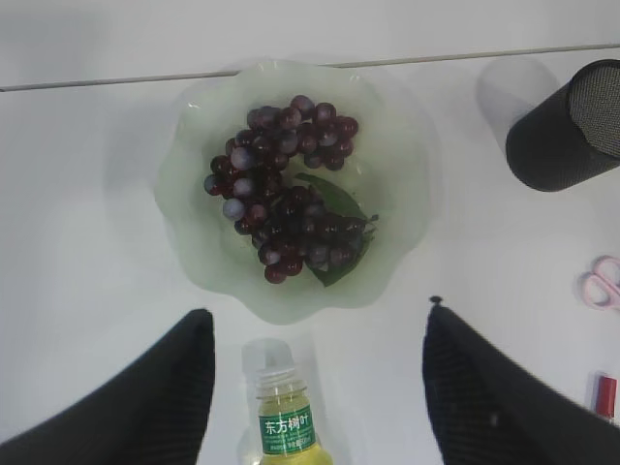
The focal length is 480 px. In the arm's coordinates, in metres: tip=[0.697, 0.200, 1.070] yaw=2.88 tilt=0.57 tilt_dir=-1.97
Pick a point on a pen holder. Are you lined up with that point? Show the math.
Pen holder: at (566, 131)
Spot straight below the gripper: (285, 322)
Offset right in the picture ~ 0.211 m
Offset up in the picture ~ 0.144 m
Picture right, in the arm's axes = (cos(yaw), sin(yaw)) = (cos(2.88), sin(2.88)) = (-0.966, 0.259)
Picture up, in the arm's axes = (-sin(yaw), cos(yaw)) = (-0.259, -0.966)
Move = offset right * picture right + offset up * picture up = 0.211 * (-0.966, 0.259) + 0.144 * (-0.259, -0.966) = (-0.241, -0.084) m
New position = tip + move = (0.697, 0.200) + (-0.241, -0.084) = (0.456, 0.116) m
Distance to move = sqrt((-0.241)**2 + (-0.084)**2) = 0.255 m
Lined up (within 0.02 m)? 0.255 >= 0.02, so no
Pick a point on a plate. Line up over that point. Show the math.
Plate: at (193, 252)
Spot straight below the gripper: (285, 322)
Offset right in the picture ~ -0.073 m
Offset up in the picture ~ 0.054 m
Picture right, in the arm's axes = (cos(yaw), sin(yaw)) = (cos(2.88), sin(2.88)) = (-0.966, 0.259)
Picture up, in the arm's axes = (-sin(yaw), cos(yaw)) = (-0.259, -0.966)
Move = offset right * picture right + offset up * picture up = -0.073 * (-0.966, 0.259) + 0.054 * (-0.259, -0.966) = (0.057, -0.071) m
New position = tip + move = (0.697, 0.200) + (0.057, -0.071) = (0.754, 0.129) m
Distance to move = sqrt(0.057**2 + (-0.071)**2) = 0.091 m
Lined up before the move (within 0.02 m)? 0.091 >= 0.02, so no
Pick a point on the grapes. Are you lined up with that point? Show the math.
Grapes: at (286, 208)
Spot straight below the gripper: (285, 322)
Offset right in the picture ~ -0.001 m
Offset up in the picture ~ 0.088 m
Picture right, in the arm's axes = (cos(yaw), sin(yaw)) = (cos(2.88), sin(2.88)) = (-0.966, 0.259)
Picture up, in the arm's axes = (-sin(yaw), cos(yaw)) = (-0.259, -0.966)
Move = offset right * picture right + offset up * picture up = -0.001 * (-0.966, 0.259) + 0.088 * (-0.259, -0.966) = (-0.022, -0.085) m
New position = tip + move = (0.697, 0.200) + (-0.022, -0.085) = (0.675, 0.115) m
Distance to move = sqrt((-0.022)**2 + (-0.085)**2) = 0.088 m
Lined up (within 0.02 m)? 0.088 >= 0.02, so no
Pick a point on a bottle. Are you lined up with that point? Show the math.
Bottle: at (280, 411)
Spot straight below the gripper: (285, 322)
Offset right in the picture ~ -0.003 m
Offset up in the picture ~ -0.064 m
Picture right, in the arm's axes = (cos(yaw), sin(yaw)) = (cos(2.88), sin(2.88)) = (-0.966, 0.259)
Picture up, in the arm's axes = (-sin(yaw), cos(yaw)) = (-0.259, -0.966)
Move = offset right * picture right + offset up * picture up = -0.003 * (-0.966, 0.259) + (-0.064) * (-0.259, -0.966) = (0.019, 0.061) m
New position = tip + move = (0.697, 0.200) + (0.019, 0.061) = (0.716, 0.261) m
Distance to move = sqrt(0.019**2 + 0.061**2) = 0.064 m
Lined up (within 0.02 m)? 0.064 >= 0.02, so no
